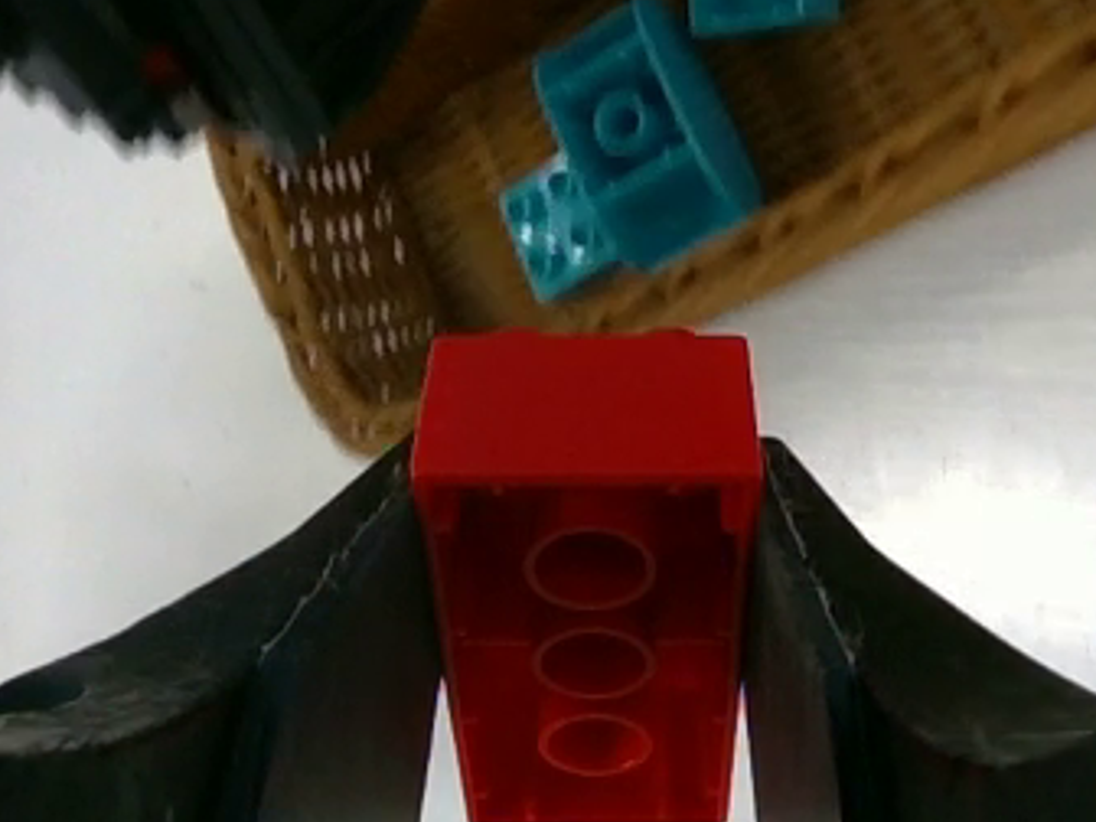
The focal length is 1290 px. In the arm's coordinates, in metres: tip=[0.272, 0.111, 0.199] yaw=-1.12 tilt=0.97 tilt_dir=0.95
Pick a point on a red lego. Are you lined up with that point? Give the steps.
Red lego: pixel (588, 575)
Going straight down, the gripper lands at: (1080, 343)
Gap right in the picture ≈ 0.012 m, ignoring height (the point only appears left of the landing spot because of the viewpoint)
Gap up in the picture ≈ -0.007 m
Picture right, in the arm's axes = (cos(yaw), sin(yaw)) = (cos(-1.12), sin(-1.12)) = (0.436, -0.900)
Picture up, in the arm's axes = (-sin(yaw), cos(yaw)) = (0.900, 0.436)
Move = gap right × picture right + gap up × picture up = 0.012 × (0.436, -0.900) + (-0.007) × (0.900, 0.436) = (-0.001, -0.014) m
Target = tip + move = (0.272, 0.111) + (-0.001, -0.014) = (0.271, 0.097) m
Length of the move = √((-0.001)² + (-0.014)²) = 0.014 m
Lined up (within 0.02 m)? 0.014 < 0.02, so yes
